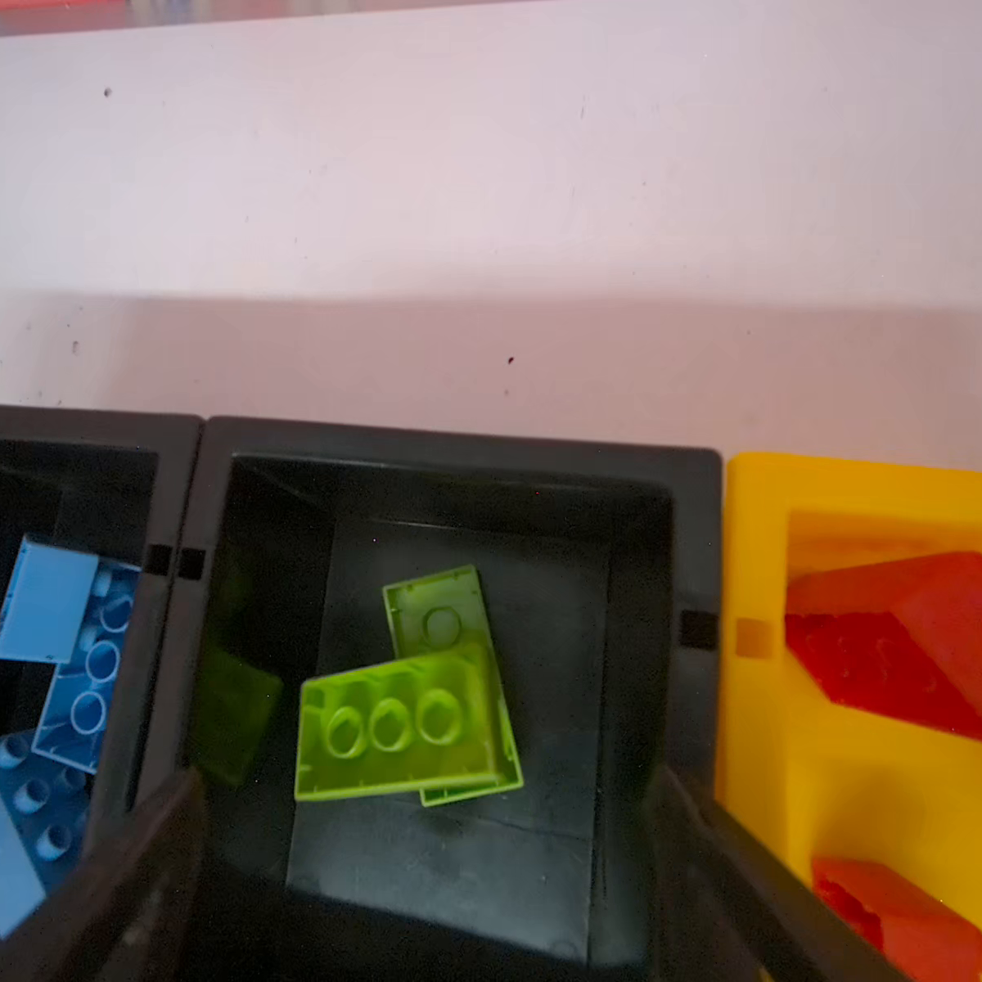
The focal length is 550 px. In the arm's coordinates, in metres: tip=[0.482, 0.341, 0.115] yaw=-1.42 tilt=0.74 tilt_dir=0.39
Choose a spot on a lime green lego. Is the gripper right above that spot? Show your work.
Lime green lego: at (398, 727)
Going straight down, the gripper lands at: (456, 744)
Offset right in the image: about -0.015 m
Offset up in the image: about 0.003 m
Image right, in the arm's axes = (cos(yaw), sin(yaw)) = (cos(-1.42), sin(-1.42)) = (0.150, -0.989)
Image up, in the arm's axes = (-sin(yaw), cos(yaw)) = (0.989, 0.150)
Move = offset right * image right + offset up * image up = -0.015 * (0.150, -0.989) + 0.003 * (0.989, 0.150) = (0.001, 0.015) m
Target = tip + move = (0.482, 0.341) + (0.001, 0.015) = (0.483, 0.356) m
Length of the move = sqrt(0.001^2 + 0.015^2) = 0.015 m
Lined up (within 0.02 m)? 0.015 < 0.02, so yes
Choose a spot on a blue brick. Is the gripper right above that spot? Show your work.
Blue brick: at (11, 795)
Going straight down, the gripper lands at: (456, 744)
Offset right in the image: about -0.148 m
Offset up in the image: about -0.022 m
Image right, in the arm's axes = (cos(yaw), sin(yaw)) = (cos(-1.42), sin(-1.42)) = (0.150, -0.989)
Image up, in the arm's axes = (-sin(yaw), cos(yaw)) = (0.989, 0.150)
Move = offset right * image right + offset up * image up = -0.148 * (0.150, -0.989) + (-0.022) * (0.989, 0.150) = (-0.044, 0.143) m
Target = tip + move = (0.482, 0.341) + (-0.044, 0.143) = (0.438, 0.484) m
Length of the move = sqrt((-0.044)^2 + 0.143^2) = 0.150 m
Lined up (within 0.02 m)? 0.150 >= 0.02, so no
